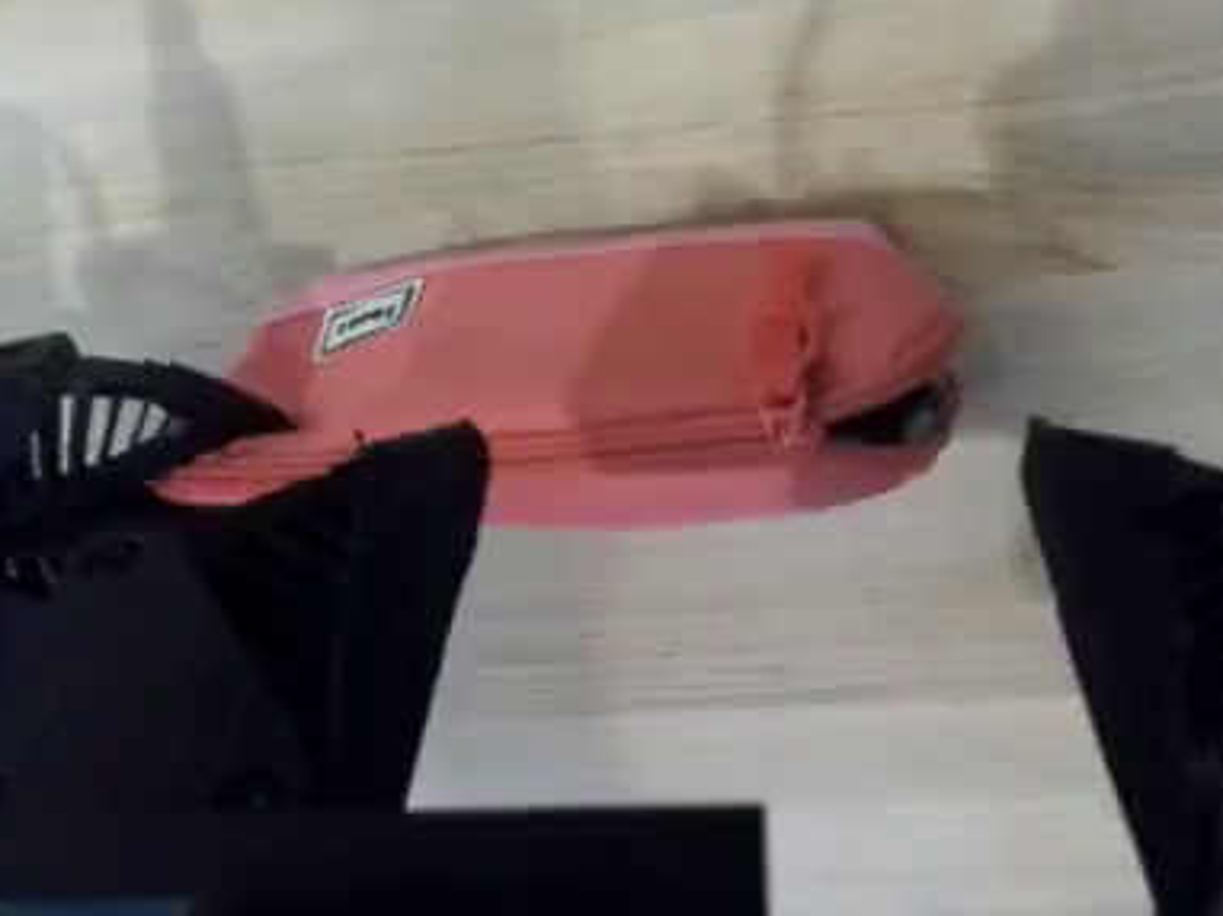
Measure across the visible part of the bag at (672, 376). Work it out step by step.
Physical span ≈ 18.8 cm
Edge pixels: (283, 406), (953, 355)
Apparent span = √((953 − 283)² + (406 − 355)²) = 672 px
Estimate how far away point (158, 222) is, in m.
0.402
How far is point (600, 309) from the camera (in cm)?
32.2
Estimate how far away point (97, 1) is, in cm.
38.8
